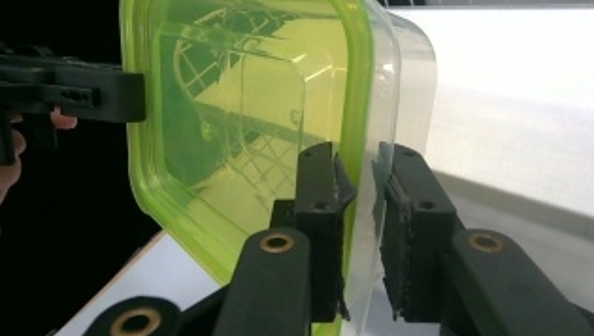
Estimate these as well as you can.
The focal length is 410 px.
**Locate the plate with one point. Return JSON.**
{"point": null}

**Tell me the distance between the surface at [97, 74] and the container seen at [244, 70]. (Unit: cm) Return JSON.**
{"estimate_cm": 7.0}

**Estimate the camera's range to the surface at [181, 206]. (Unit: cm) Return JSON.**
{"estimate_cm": 22.0}

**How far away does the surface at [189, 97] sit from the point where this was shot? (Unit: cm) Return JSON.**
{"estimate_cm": 20.2}

